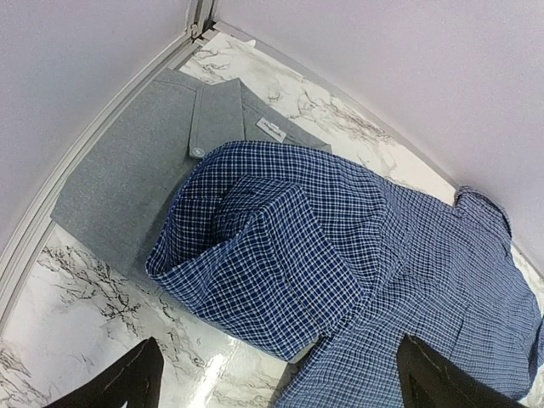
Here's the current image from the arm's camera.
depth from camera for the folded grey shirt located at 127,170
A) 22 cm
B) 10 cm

A

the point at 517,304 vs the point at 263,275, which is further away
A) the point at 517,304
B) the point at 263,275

A

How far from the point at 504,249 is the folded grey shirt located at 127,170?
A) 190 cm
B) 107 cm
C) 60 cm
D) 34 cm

C

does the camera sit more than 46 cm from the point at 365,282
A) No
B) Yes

A

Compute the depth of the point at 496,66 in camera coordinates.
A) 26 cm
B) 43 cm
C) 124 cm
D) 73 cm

A

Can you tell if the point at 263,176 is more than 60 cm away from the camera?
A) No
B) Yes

A

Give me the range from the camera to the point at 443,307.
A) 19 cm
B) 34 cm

B

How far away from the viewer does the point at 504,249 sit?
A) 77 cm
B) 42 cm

B

